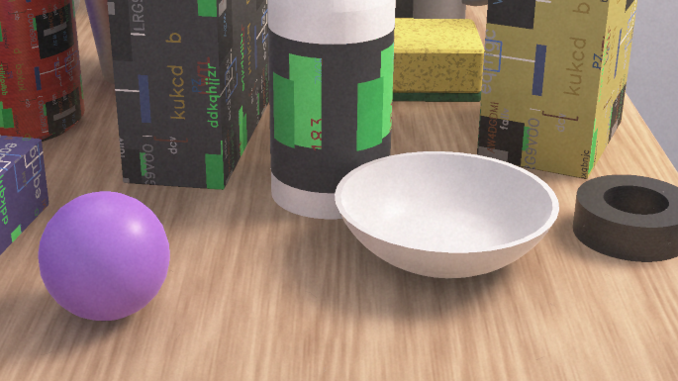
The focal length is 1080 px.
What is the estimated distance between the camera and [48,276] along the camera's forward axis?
1.471 feet

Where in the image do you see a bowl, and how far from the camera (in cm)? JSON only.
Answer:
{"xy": [445, 212], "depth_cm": 55.4}

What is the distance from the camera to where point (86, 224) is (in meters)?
0.443

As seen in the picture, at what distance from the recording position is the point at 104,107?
0.693m

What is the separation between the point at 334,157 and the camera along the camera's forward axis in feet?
1.782

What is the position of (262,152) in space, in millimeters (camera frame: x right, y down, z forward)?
(-45, -22, 632)

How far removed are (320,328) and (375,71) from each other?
0.137 metres

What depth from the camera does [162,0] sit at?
543 millimetres

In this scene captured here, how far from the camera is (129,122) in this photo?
0.576 meters

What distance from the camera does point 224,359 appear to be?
0.447 metres

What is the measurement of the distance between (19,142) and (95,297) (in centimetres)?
13.9

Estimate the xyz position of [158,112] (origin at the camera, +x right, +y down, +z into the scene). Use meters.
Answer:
(-0.096, -0.041, 0.571)

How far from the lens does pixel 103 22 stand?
0.704 m

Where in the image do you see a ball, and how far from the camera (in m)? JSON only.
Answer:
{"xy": [104, 255], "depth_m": 0.440}
